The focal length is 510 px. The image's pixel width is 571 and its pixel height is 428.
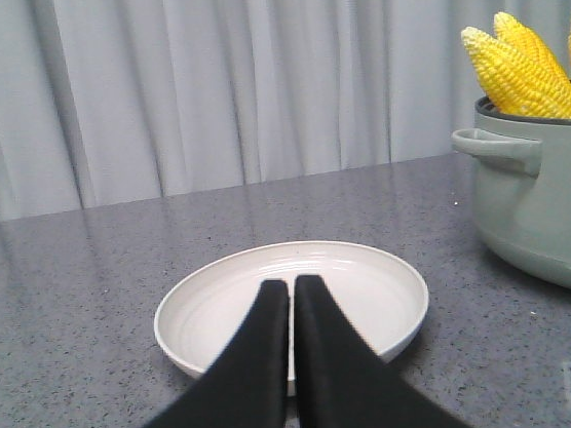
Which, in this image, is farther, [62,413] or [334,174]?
[334,174]

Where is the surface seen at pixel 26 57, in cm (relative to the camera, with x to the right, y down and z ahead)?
(-36.1, -21.8, 70.8)

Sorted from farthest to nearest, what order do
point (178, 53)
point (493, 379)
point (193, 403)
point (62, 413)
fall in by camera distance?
point (178, 53) → point (62, 413) → point (493, 379) → point (193, 403)

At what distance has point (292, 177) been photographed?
2.683ft

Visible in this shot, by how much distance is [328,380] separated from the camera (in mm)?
77

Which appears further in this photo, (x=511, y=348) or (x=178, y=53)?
(x=178, y=53)

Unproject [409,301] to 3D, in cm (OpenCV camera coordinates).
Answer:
(9.0, 6.3, 37.7)

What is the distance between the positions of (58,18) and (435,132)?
590 millimetres

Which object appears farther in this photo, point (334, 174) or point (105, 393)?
point (334, 174)

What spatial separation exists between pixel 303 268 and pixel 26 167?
50.7cm

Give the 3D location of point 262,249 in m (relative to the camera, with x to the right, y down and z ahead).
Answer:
(-0.021, 0.033, 0.472)

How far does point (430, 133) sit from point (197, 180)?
384mm

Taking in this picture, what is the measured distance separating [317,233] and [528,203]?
0.812 feet

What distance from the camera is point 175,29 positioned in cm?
71.5

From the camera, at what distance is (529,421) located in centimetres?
28.2

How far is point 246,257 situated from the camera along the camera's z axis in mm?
466

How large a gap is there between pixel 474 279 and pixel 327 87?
17.72 inches

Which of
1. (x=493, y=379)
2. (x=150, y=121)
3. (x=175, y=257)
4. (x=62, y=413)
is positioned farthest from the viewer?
(x=150, y=121)

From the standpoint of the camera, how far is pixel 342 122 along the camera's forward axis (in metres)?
0.802

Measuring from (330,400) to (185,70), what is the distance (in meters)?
0.724

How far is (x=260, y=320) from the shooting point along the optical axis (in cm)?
9.7

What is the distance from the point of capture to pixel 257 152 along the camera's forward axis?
807 mm

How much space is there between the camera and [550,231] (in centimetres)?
36.2
